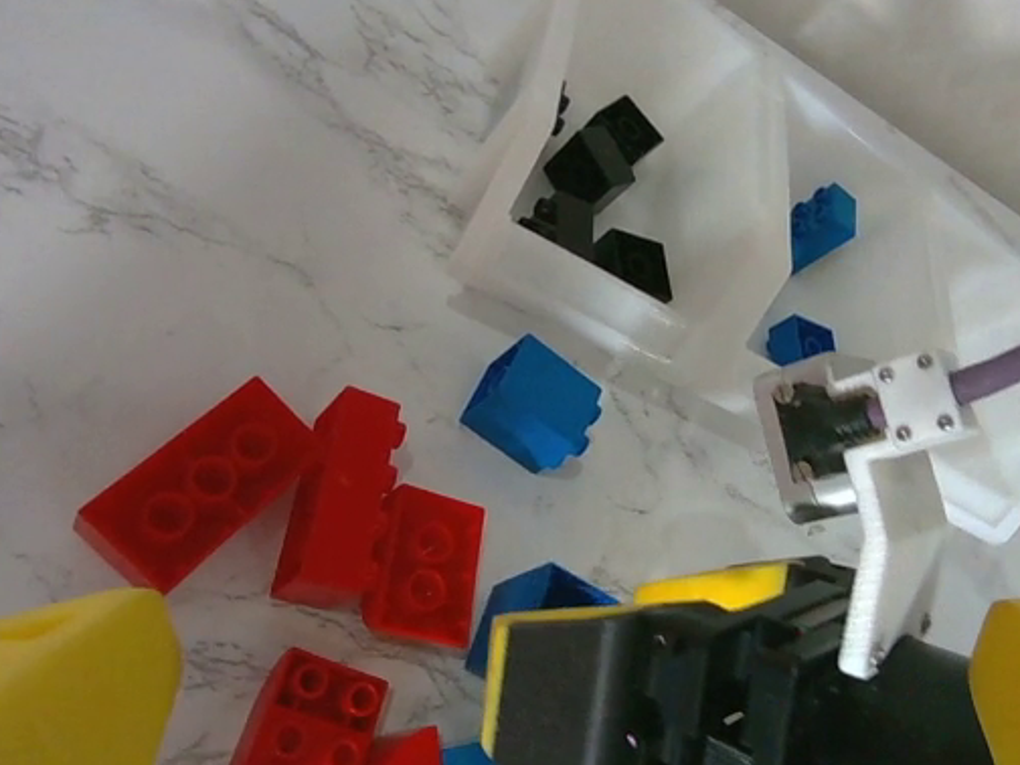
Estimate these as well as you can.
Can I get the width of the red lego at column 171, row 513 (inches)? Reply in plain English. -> 1.2 inches or so.
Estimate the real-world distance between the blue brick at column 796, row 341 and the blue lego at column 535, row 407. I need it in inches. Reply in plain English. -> ~7.2 inches
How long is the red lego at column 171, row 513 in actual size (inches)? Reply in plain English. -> My estimate is 2.5 inches.
